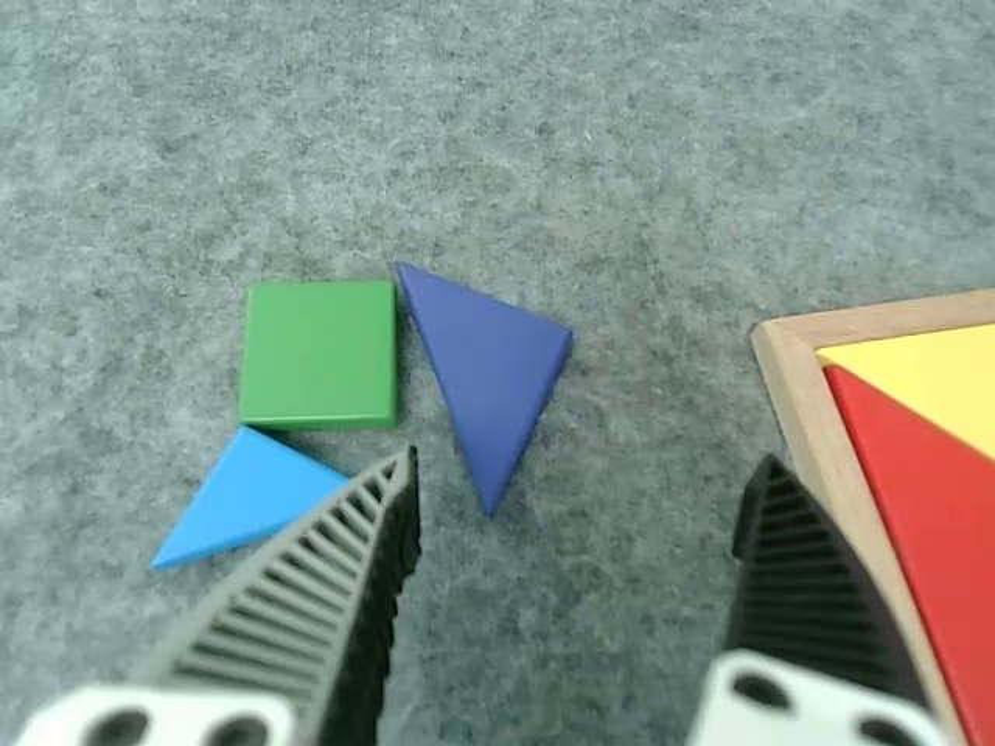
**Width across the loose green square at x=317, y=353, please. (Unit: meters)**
0.035m, roughly.

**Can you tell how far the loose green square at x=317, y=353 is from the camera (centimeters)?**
Its depth is about 16.1cm.

